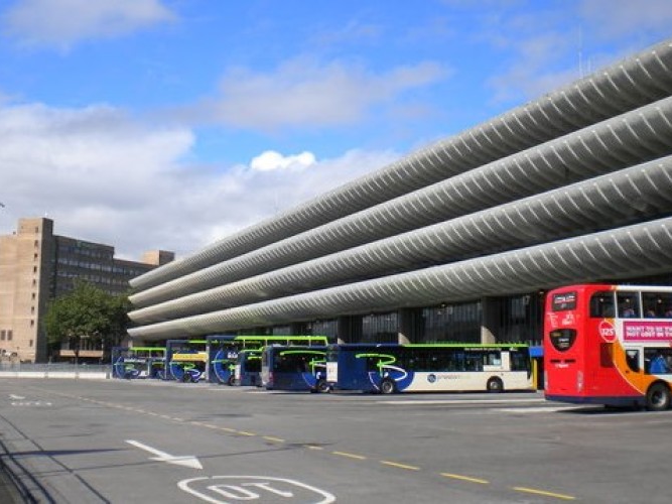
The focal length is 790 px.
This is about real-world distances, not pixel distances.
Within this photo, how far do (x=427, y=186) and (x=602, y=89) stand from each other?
20.9 m

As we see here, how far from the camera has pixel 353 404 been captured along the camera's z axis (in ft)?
116

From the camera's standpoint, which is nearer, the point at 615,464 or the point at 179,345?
the point at 615,464

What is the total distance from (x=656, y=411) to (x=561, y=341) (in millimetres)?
4075

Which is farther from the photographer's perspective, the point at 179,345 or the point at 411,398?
the point at 179,345

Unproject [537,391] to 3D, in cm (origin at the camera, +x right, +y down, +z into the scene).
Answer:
(1290, 893, 5033)

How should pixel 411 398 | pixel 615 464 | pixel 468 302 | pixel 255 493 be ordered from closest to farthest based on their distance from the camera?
pixel 255 493 < pixel 615 464 < pixel 411 398 < pixel 468 302

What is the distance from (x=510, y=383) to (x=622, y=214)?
1341cm

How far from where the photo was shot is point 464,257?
225ft

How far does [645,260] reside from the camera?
158 feet

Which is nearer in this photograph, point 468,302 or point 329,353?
point 329,353

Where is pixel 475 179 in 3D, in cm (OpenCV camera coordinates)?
(1103, -571, 6241)

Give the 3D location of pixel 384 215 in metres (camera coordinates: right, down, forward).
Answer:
(4.56, -3.47, 74.27)

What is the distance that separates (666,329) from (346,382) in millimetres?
23733

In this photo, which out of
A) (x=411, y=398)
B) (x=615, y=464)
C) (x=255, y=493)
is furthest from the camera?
(x=411, y=398)

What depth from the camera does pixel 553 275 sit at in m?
54.6

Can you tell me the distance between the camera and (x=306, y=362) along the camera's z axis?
169 feet

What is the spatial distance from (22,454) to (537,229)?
46411 millimetres

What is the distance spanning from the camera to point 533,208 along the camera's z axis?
5488cm

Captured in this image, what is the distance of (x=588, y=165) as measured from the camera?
2108 inches

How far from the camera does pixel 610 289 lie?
2642 centimetres

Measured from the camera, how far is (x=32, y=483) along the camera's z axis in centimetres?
1178

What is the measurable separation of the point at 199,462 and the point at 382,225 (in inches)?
2453
